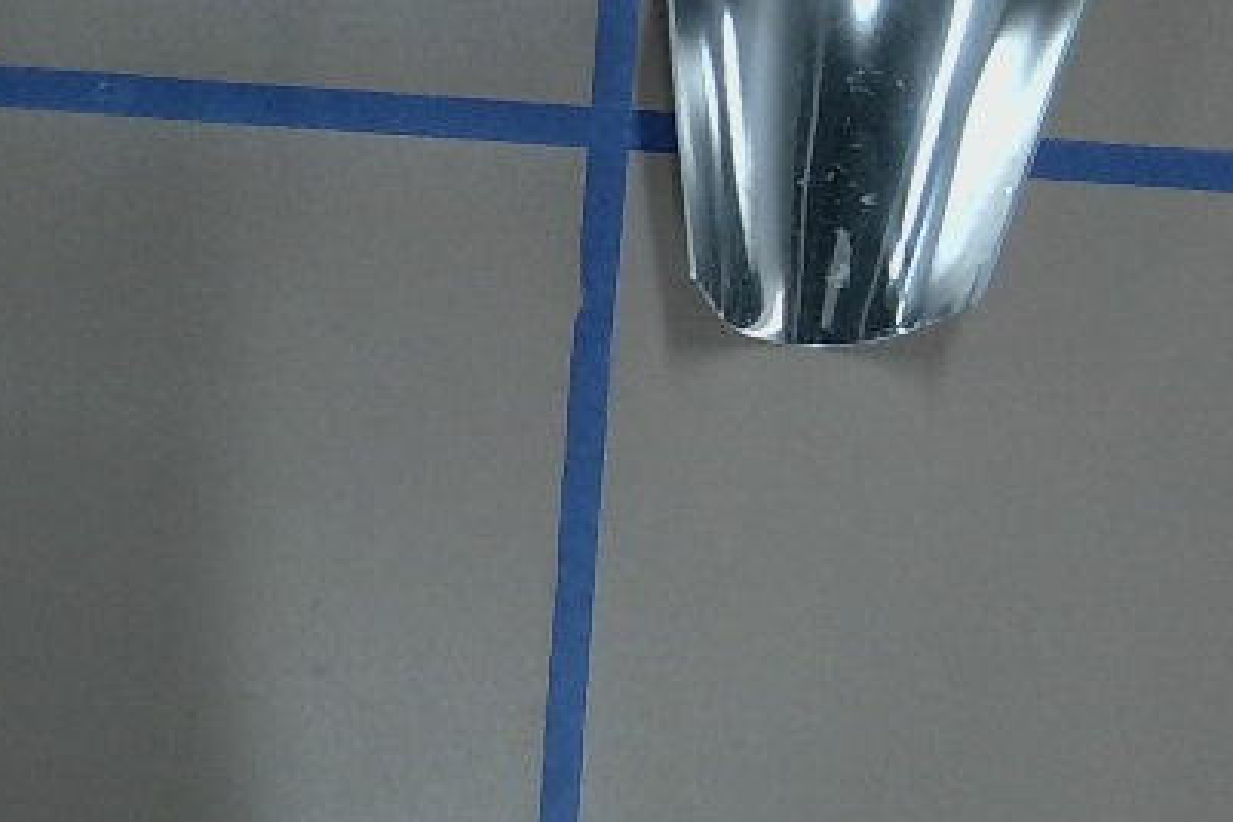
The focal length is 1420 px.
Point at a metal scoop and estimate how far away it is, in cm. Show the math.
Location: (878, 16)
Edge pixels: (670, 35), (1075, 35)
Span in pixels = 1075 − 670 = 405 px
True span ≈ 9.0 cm
Distance = focal length × true span / span in pixels = 1420 × 9.0 / 405 = 31.6 cm
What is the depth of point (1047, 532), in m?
0.357
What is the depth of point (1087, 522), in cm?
35.8
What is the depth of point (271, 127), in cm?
34.4
